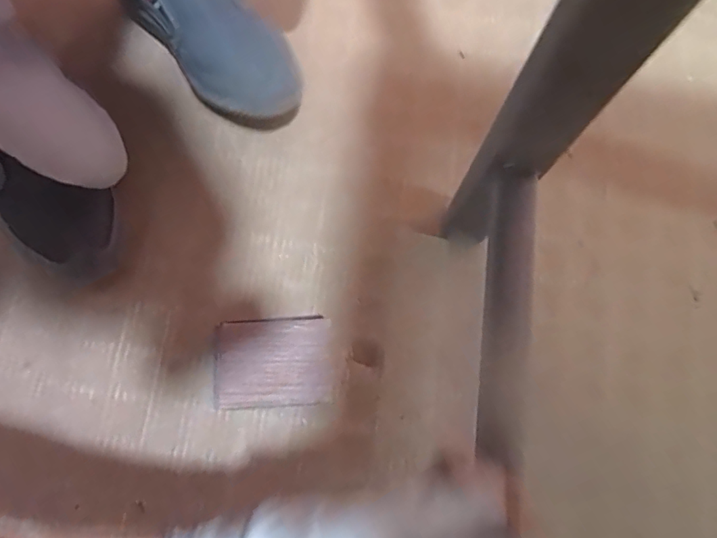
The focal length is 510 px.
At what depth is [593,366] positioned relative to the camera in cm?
47.4

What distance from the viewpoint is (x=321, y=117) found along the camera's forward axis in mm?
525

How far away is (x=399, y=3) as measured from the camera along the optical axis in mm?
562

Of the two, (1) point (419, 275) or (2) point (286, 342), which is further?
(1) point (419, 275)

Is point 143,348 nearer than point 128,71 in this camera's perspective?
Yes

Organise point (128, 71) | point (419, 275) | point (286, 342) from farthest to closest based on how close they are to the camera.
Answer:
point (128, 71), point (419, 275), point (286, 342)

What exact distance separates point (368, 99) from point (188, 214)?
21.8 centimetres

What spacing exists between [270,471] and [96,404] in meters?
0.165

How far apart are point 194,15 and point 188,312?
266 mm

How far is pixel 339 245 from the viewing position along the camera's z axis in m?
0.490

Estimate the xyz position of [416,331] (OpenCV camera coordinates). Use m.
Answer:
(0.053, 0.057, 0.472)

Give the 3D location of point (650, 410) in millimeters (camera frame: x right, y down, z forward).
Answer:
(261, 126, 463)

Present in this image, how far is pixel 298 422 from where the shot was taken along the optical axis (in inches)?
17.61

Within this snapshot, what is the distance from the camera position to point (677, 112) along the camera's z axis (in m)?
0.538

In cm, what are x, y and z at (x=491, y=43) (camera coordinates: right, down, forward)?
(14.1, -23.9, 54.5)

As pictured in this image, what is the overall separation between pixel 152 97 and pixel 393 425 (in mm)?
406

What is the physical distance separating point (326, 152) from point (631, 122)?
311 millimetres

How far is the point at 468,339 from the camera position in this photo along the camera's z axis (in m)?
0.469

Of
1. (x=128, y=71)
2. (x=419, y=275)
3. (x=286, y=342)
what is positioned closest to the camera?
(x=286, y=342)

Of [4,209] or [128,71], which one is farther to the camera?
[128,71]

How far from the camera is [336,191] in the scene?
19.73 inches

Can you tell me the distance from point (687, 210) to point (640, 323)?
129 mm

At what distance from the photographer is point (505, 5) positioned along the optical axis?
56.1 cm
